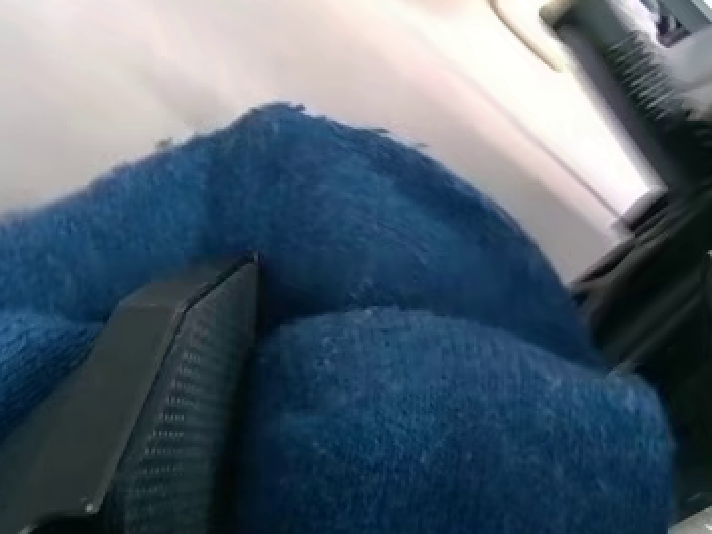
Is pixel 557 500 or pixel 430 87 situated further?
pixel 430 87

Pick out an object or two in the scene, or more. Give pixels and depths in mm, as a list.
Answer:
- blue sock [368,399]: 77 mm

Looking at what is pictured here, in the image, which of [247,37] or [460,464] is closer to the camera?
[460,464]

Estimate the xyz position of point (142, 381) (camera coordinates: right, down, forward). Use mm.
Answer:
(-18, 10, 70)

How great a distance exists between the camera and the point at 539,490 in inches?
3.11

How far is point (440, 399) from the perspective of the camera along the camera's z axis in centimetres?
8.1

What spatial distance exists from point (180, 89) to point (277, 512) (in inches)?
3.97

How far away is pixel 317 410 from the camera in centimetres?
7.9

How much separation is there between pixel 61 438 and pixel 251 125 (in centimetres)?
5.9

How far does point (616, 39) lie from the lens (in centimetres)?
15.0

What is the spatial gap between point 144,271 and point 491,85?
0.599 ft

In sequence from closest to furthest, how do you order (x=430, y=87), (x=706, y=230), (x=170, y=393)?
(x=170, y=393) < (x=706, y=230) < (x=430, y=87)

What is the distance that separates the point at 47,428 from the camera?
0.216 feet

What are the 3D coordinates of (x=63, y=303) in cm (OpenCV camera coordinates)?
(-3.5, 0.4, 9.9)

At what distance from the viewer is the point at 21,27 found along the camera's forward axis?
0.457 ft

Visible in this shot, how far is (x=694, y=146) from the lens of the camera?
140 millimetres

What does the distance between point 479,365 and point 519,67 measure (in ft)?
0.742

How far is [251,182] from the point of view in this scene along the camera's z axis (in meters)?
0.108
